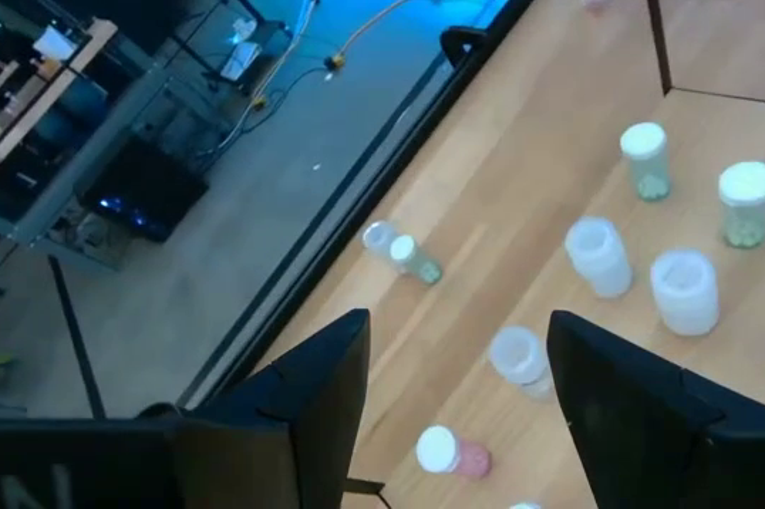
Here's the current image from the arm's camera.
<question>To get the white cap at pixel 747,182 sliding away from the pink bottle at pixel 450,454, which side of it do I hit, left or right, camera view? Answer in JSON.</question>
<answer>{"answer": "left"}</answer>
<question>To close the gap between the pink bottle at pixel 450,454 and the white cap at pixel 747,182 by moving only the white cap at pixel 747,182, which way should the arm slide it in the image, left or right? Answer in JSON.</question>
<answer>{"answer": "left"}</answer>
